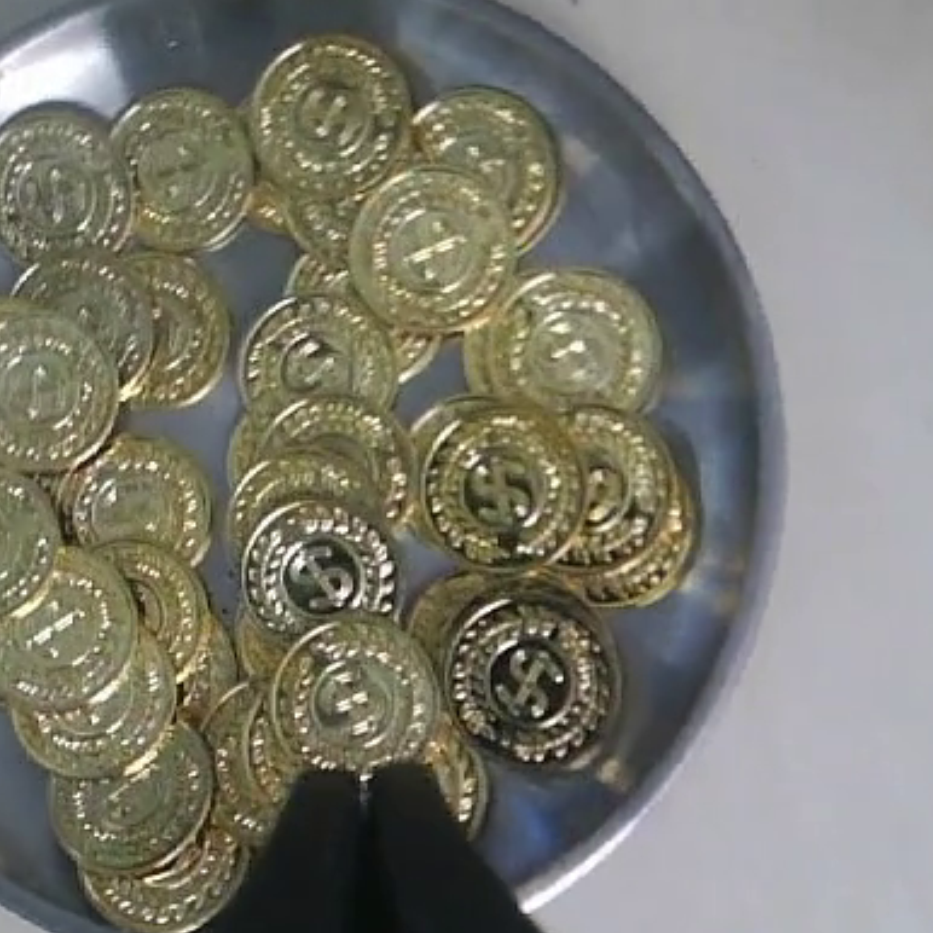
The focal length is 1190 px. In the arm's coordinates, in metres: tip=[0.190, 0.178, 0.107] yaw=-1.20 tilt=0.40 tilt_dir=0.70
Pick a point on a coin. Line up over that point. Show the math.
Coin: pixel (344, 692)
Spot straight below the gripper: (409, 701)
Gap right in the picture ≈ -0.013 m
Gap up in the picture ≈ 0.002 m
Picture right, in the arm's axes = (cos(yaw), sin(yaw)) = (cos(-1.20), sin(-1.20)) = (0.362, -0.932)
Picture up, in the arm's axes = (-sin(yaw), cos(yaw)) = (0.932, 0.362)
Move = gap right × picture right + gap up × picture up = -0.013 × (0.362, -0.932) + 0.002 × (0.932, 0.362) = (-0.003, 0.013) m
Target = tip + move = (0.190, 0.178) + (-0.003, 0.013) = (0.187, 0.191) m
Length of the move = √((-0.003)² + 0.013²) = 0.013 m
Lined up to begin with (within 0.02 m)? 0.013 < 0.02, so yes
